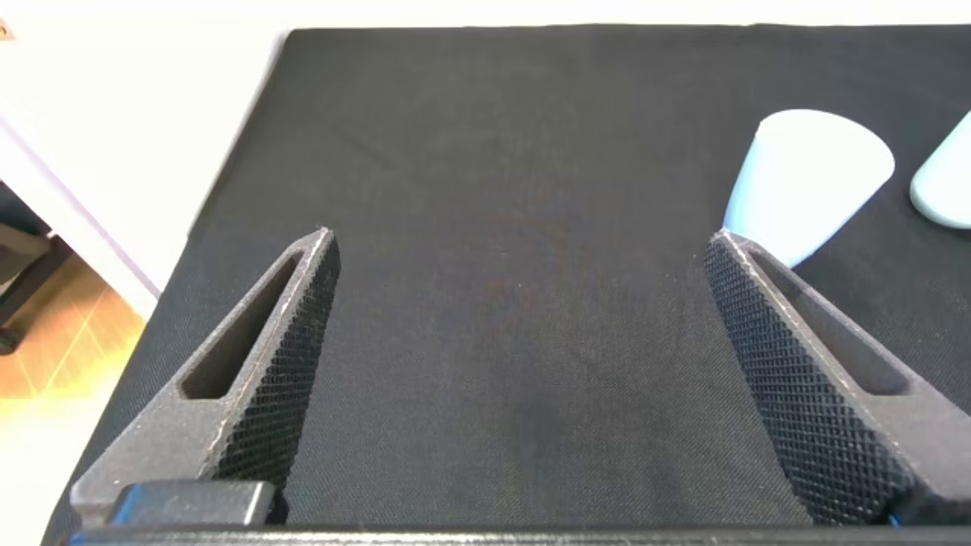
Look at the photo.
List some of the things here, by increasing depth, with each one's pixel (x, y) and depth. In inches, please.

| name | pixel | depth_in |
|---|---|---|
| light blue cup | [804, 173] | 13.0 |
| black cloth | [525, 328] | 13.5 |
| light blue cup | [941, 188] | 14.8 |

